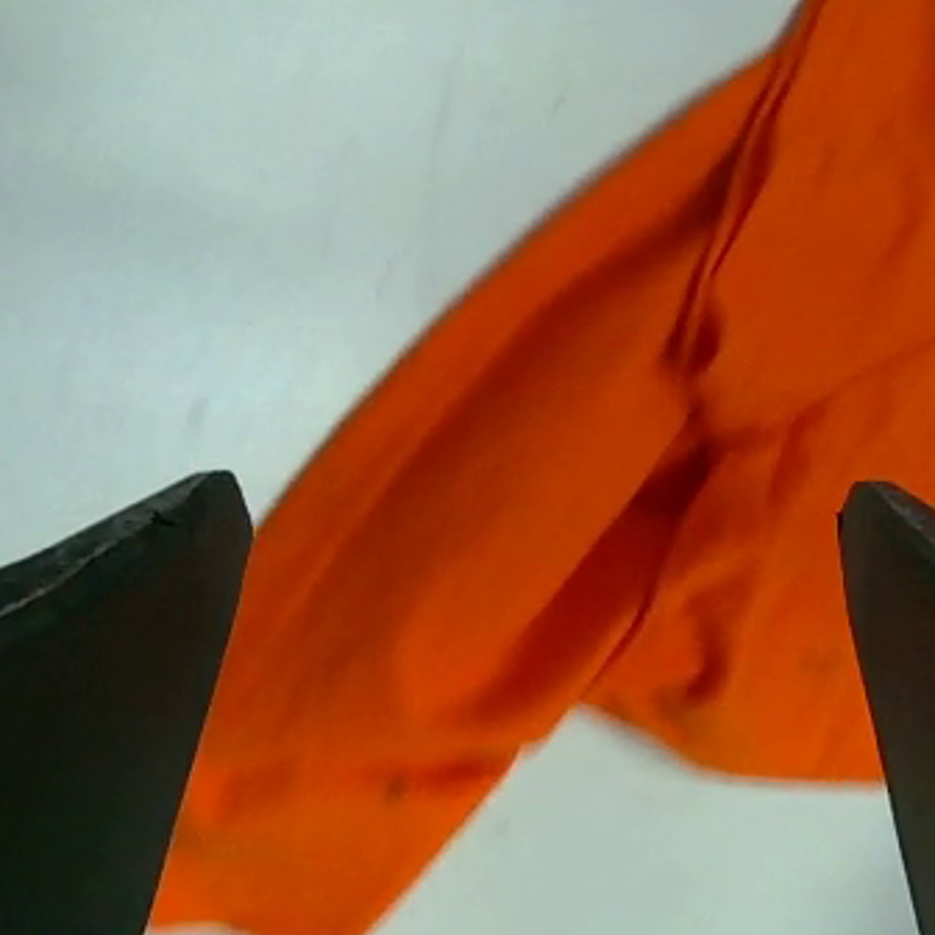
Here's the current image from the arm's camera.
Depth-wise, along the approach, the orange cloth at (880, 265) lies in front of the fingers by 175 mm.
